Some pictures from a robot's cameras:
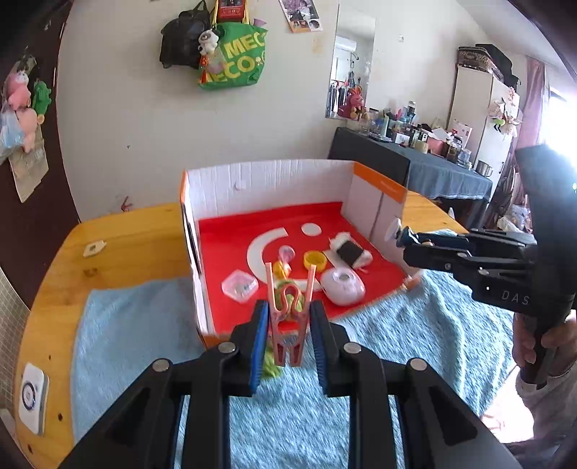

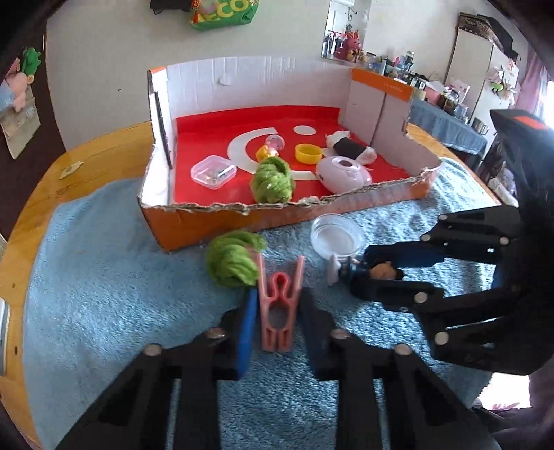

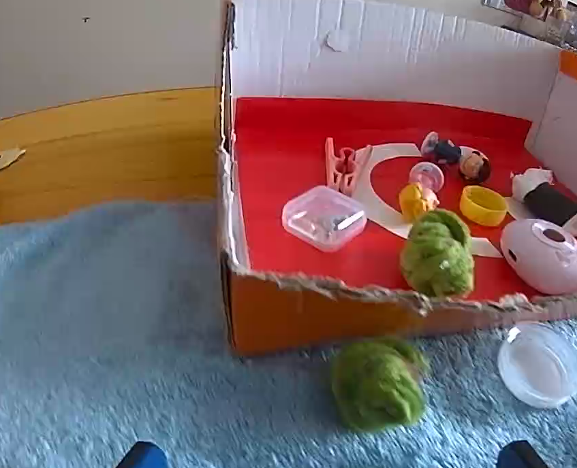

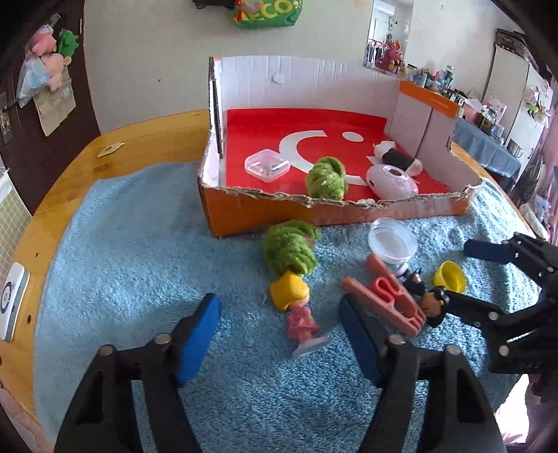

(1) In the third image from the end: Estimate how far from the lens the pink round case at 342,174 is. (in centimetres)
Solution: 16 cm
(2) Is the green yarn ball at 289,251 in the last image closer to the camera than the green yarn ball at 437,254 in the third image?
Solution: yes
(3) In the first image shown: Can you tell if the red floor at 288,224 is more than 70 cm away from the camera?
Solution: no
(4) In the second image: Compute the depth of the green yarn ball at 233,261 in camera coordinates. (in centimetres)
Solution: 11 cm
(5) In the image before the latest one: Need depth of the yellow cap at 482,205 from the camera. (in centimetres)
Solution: 24 cm
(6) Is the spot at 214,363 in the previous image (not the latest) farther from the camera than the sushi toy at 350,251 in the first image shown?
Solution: no
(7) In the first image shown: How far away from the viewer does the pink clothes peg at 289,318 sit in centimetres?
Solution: 11 cm
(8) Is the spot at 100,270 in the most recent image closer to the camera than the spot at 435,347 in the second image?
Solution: no
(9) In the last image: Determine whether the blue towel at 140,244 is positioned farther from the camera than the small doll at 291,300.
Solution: yes
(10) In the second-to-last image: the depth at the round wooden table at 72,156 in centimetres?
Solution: 30 cm
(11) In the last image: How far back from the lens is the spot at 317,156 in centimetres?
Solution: 22 cm
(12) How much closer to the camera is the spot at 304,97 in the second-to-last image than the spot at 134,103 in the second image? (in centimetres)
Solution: 47 cm
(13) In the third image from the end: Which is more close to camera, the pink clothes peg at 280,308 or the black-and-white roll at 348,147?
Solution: the pink clothes peg
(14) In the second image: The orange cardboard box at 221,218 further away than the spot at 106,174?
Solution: no
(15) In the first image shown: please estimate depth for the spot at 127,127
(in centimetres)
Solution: 79 cm
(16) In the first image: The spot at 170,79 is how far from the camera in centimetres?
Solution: 73 cm
